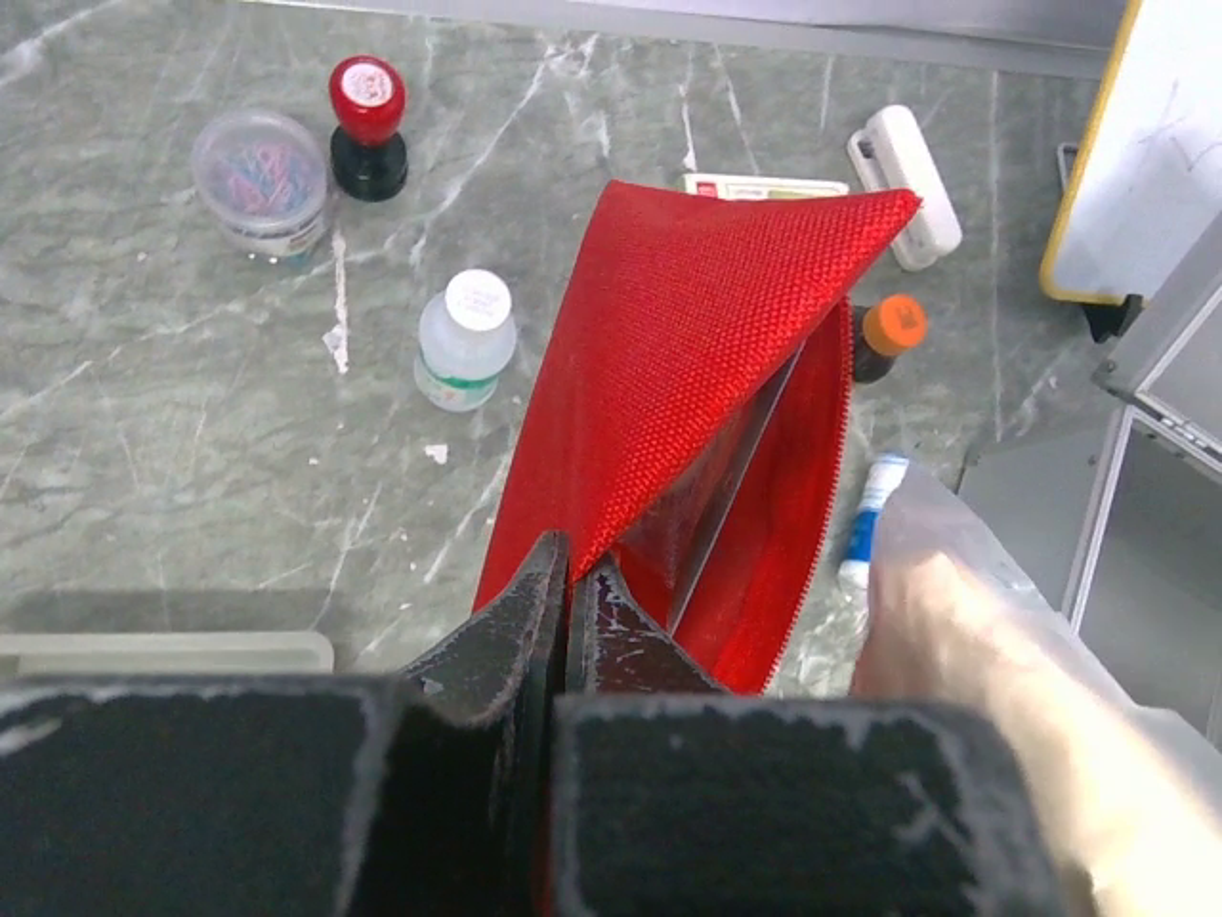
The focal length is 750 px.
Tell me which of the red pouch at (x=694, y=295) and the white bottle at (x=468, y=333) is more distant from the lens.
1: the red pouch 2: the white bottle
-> 2
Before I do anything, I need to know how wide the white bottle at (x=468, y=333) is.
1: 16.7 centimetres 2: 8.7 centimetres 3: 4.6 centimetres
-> 3
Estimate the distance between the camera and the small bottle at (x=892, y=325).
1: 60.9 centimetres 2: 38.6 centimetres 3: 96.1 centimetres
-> 2
